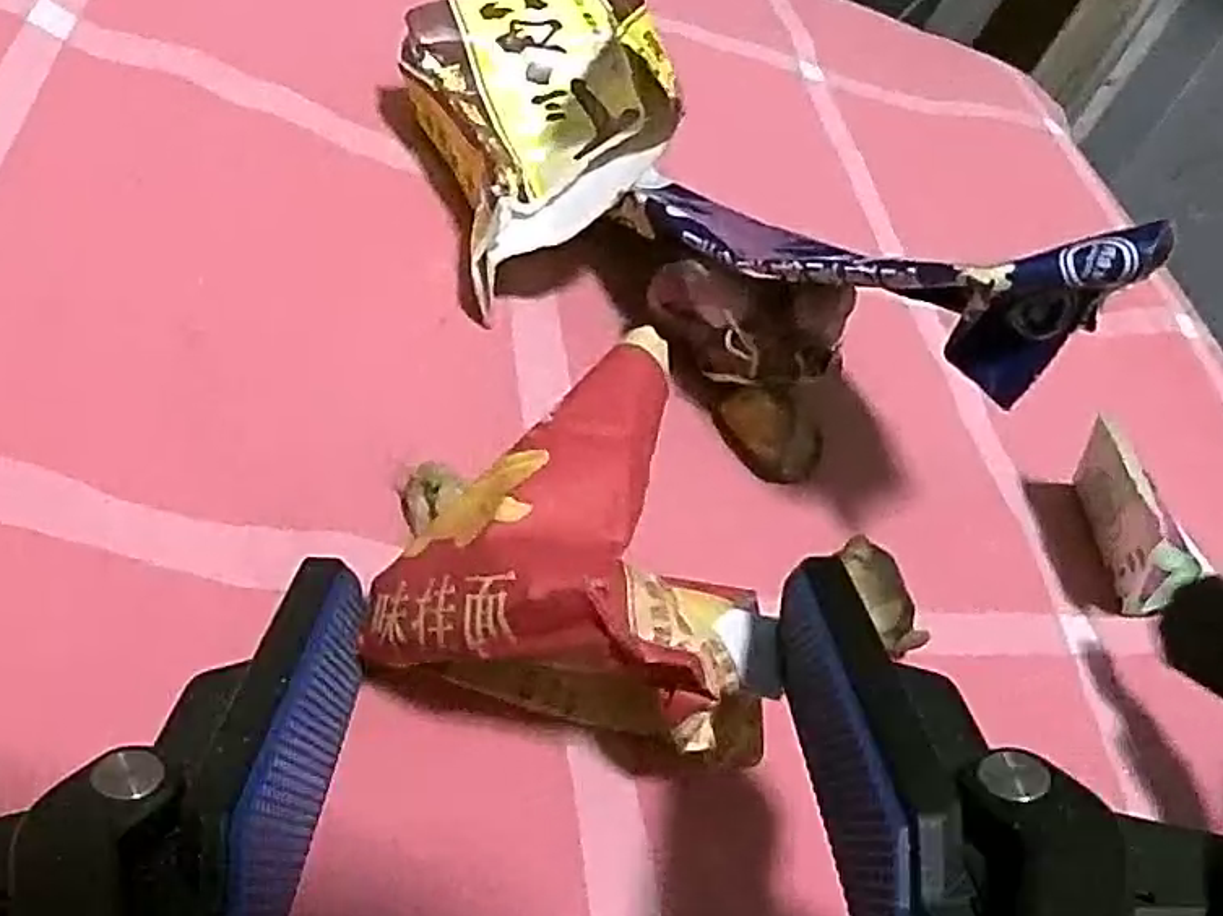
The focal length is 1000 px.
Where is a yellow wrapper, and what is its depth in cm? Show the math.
Pixel: (543, 95)
Edges: (445, 163), (674, 90)
Span in the image = sqrt((674 - 445)^2 + (163 - 90)^2) = 240 px
True span: about 4.8 cm
Distance from the camera = focal length * true span / span in the image = 1000 * 4.8 / 240 = 20.0 cm
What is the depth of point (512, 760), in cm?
11.9
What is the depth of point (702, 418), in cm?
18.1
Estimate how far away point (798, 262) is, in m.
0.16
